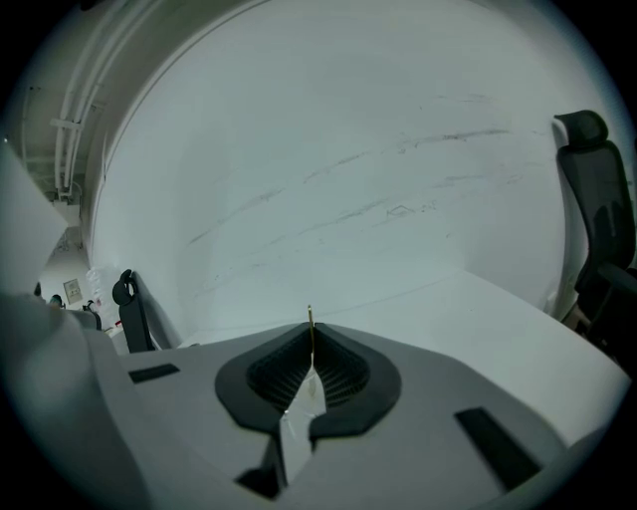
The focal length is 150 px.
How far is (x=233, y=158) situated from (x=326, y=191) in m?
0.265

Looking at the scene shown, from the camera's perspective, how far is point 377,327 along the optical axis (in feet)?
1.075

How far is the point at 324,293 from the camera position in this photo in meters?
0.349

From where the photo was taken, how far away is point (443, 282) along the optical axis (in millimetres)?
290

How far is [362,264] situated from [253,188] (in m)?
0.311

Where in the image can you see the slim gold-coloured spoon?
(311, 321)

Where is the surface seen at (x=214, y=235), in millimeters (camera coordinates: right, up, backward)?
(-292, 45, -375)

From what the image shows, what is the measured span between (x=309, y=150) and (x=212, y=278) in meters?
0.446

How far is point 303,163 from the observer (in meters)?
0.301

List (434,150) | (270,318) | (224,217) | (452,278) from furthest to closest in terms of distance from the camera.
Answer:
(270,318) > (224,217) > (452,278) > (434,150)

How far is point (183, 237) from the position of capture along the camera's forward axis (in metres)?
0.401

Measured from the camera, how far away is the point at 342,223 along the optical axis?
0.313 meters

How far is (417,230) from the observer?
0.288 meters

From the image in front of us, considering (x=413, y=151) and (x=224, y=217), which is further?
(x=224, y=217)

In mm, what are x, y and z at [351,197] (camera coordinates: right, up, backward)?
(70, 112, -299)

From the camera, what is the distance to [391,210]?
29.0 centimetres

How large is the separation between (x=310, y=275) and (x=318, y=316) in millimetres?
111

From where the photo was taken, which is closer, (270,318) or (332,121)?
(332,121)
